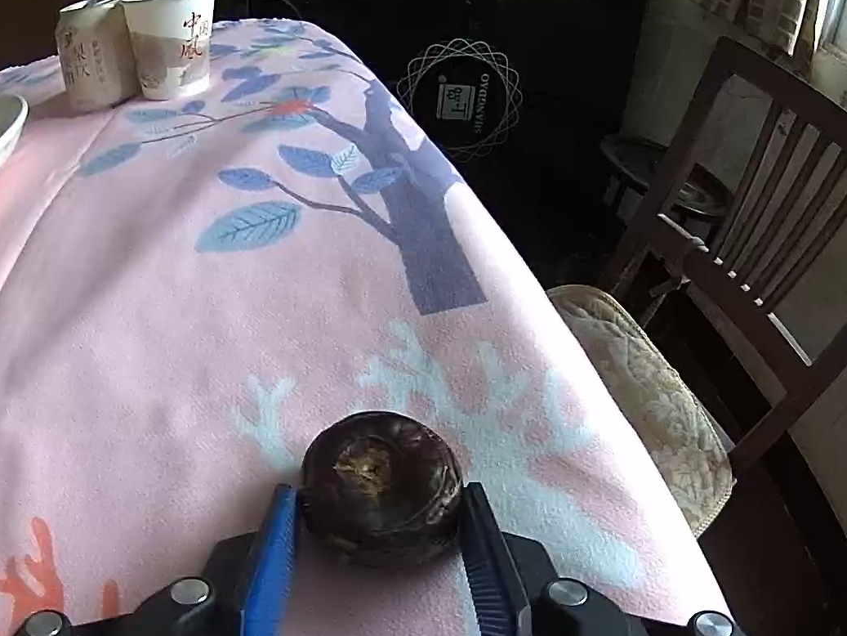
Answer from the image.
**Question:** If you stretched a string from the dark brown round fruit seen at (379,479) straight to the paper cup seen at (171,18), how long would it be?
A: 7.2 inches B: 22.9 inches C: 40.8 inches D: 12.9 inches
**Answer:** D

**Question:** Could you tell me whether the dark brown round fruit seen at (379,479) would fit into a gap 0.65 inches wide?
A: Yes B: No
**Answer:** B

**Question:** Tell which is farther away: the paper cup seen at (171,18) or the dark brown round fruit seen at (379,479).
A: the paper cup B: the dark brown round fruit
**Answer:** A

